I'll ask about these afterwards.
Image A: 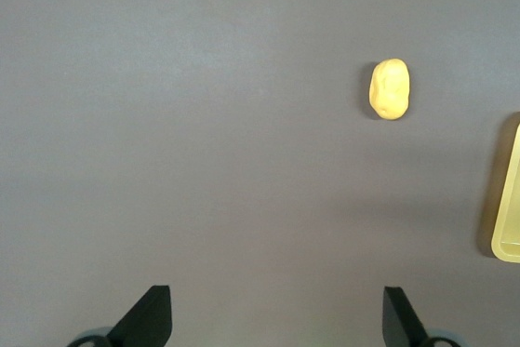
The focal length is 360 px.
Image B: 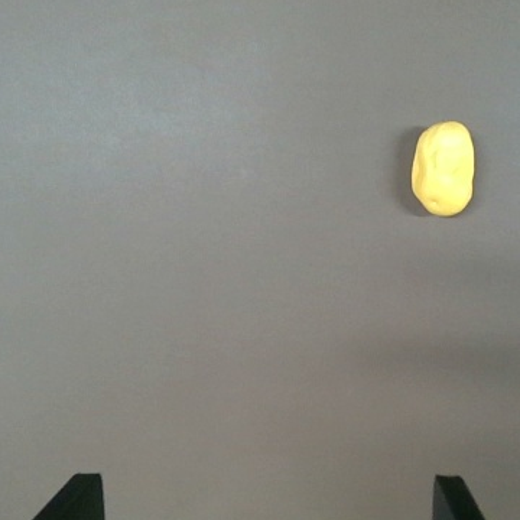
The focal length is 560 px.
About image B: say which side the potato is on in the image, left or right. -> right
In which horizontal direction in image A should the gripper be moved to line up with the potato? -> right
